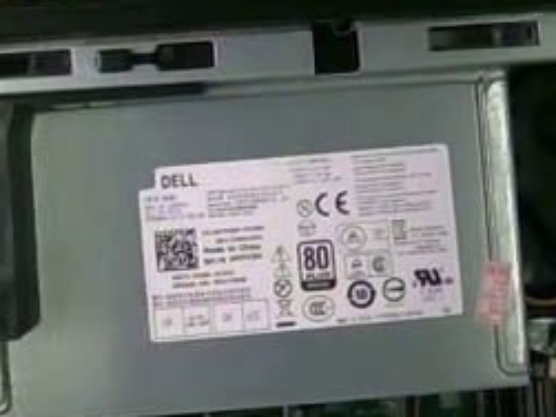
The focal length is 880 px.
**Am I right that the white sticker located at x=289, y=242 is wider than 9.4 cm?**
No.

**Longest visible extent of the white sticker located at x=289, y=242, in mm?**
I'd say 77 mm.

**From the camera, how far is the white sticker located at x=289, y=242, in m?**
Somewhere near 0.216 m.

